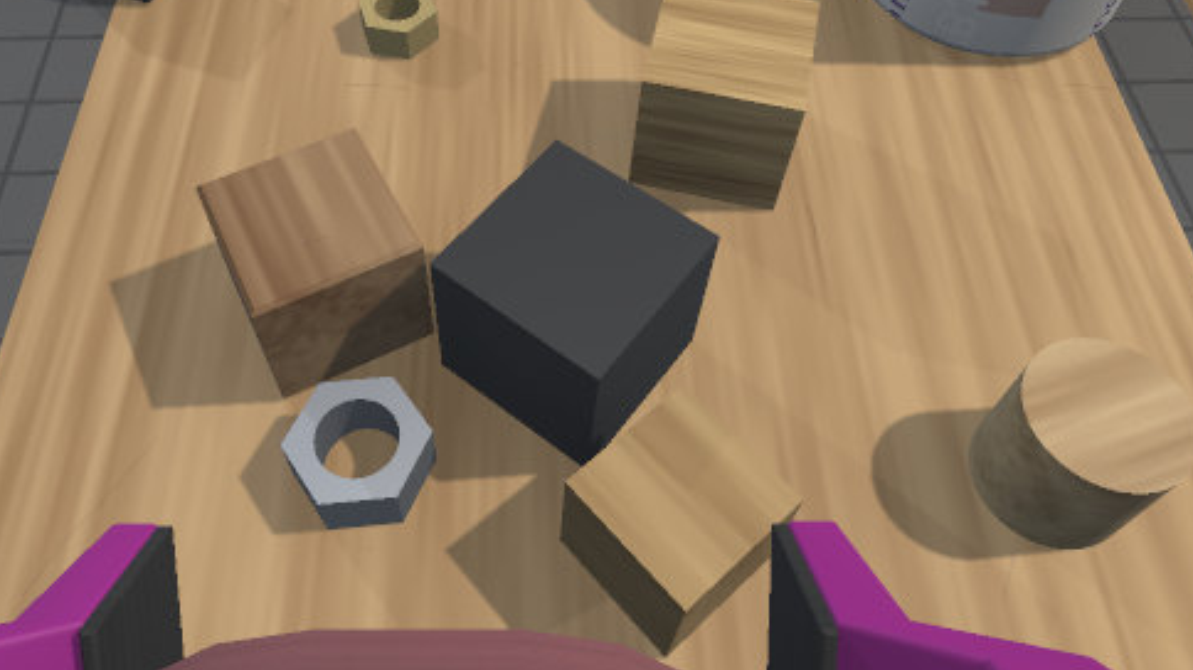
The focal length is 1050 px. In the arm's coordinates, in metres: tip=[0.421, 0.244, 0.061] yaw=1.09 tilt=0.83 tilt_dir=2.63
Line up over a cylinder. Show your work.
Cylinder: pixel (1083, 444)
Going straight down, the gripper lands: below the picture
Offset right in the picture ≈ 0.107 m
Offset up in the picture ≈ 0.039 m
Picture right, in the arm's axes = (cos(yaw), sin(yaw)) = (cos(1.09), sin(1.09)) = (0.462, 0.887)
Picture up, in the arm's axes = (-sin(yaw), cos(yaw)) = (-0.887, 0.462)
Move = offset right * picture right + offset up * picture up = 0.107 * (0.462, 0.887) + 0.039 * (-0.887, 0.462) = (0.015, 0.113) m
Target = tip + move = (0.421, 0.244) + (0.015, 0.113) = (0.436, 0.357) m
Distance to move = sqrt(0.015^2 + 0.113^2) = 0.114 m
Lined up already (within 0.02 m)? 0.114 >= 0.02, so no
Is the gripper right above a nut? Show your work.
Nut: pixel (356, 415)
Going straight down, the gripper lands: below the picture
Offset right in the picture ≈ -0.028 m
Offset up in the picture ≈ 0.055 m
Picture right, in the arm's axes = (cos(yaw), sin(yaw)) = (cos(1.09), sin(1.09)) = (0.462, 0.887)
Picture up, in the arm's axes = (-sin(yaw), cos(yaw)) = (-0.887, 0.462)
Move = offset right * picture right + offset up * picture up = -0.028 * (0.462, 0.887) + 0.055 * (-0.887, 0.462) = (-0.062, 0.001) m
Target = tip + move = (0.421, 0.244) + (-0.062, 0.001) = (0.359, 0.245) m
Distance to move = sqrt((-0.062)^2 + 0.001^2) = 0.062 m
Lined up (within 0.02 m)? 0.062 >= 0.02, so no
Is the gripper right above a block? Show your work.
Block: pixel (321, 259)
Going straight down, the gripper lands: below the picture
Offset right in the picture ≈ -0.033 m
Offset up in the picture ≈ 0.074 m
Picture right, in the arm's axes = (cos(yaw), sin(yaw)) = (cos(1.09), sin(1.09)) = (0.462, 0.887)
Picture up, in the arm's axes = (-sin(yaw), cos(yaw)) = (-0.887, 0.462)
Move = offset right * picture right + offset up * picture up = -0.033 * (0.462, 0.887) + 0.074 * (-0.887, 0.462) = (-0.081, 0.005) m
Target = tip + move = (0.421, 0.244) + (-0.081, 0.005) = (0.340, 0.249) m
Distance to move = sqrt((-0.081)^2 + 0.005^2) = 0.081 m
Lined up (within 0.02 m)? 0.081 >= 0.02, so no
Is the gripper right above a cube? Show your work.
Cube: pixel (674, 518)
Going straight down, the gripper lands: below the picture
Offset right in the picture ≈ 0.032 m
Offset up in the picture ≈ 0.025 m
Picture right, in the arm's axes = (cos(yaw), sin(yaw)) = (cos(1.09), sin(1.09)) = (0.462, 0.887)
Picture up, in the arm's axes = (-sin(yaw), cos(yaw)) = (-0.887, 0.462)
Move = offset right * picture right + offset up * picture up = 0.032 * (0.462, 0.887) + 0.025 * (-0.887, 0.462) = (-0.007, 0.040) m
Target = tip + move = (0.421, 0.244) + (-0.007, 0.040) = (0.414, 0.284) m
Distance to move = sqrt((-0.007)^2 + 0.040^2) = 0.041 m
Lined up (within 0.02 m)? 0.041 >= 0.02, so no
